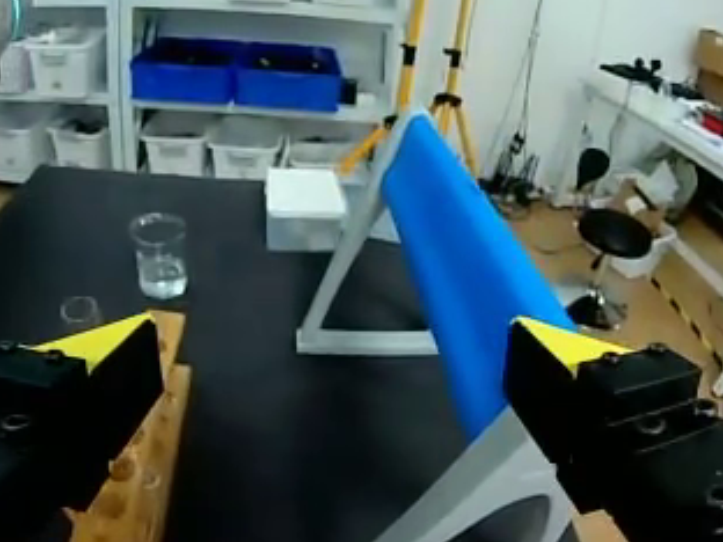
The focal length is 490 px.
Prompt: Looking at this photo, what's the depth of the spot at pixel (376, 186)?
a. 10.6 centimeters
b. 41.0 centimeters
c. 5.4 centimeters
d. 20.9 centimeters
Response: b. 41.0 centimeters

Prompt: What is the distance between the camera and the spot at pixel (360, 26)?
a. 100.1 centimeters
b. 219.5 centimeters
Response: b. 219.5 centimeters

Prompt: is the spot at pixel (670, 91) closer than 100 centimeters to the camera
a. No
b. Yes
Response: a. No

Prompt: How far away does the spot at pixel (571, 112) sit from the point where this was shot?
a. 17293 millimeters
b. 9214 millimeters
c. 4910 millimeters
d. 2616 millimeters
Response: d. 2616 millimeters

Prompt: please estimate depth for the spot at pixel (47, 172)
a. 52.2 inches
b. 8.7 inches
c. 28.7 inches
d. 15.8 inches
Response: c. 28.7 inches

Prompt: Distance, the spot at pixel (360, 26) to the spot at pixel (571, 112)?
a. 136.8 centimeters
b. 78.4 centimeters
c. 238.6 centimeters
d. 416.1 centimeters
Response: a. 136.8 centimeters

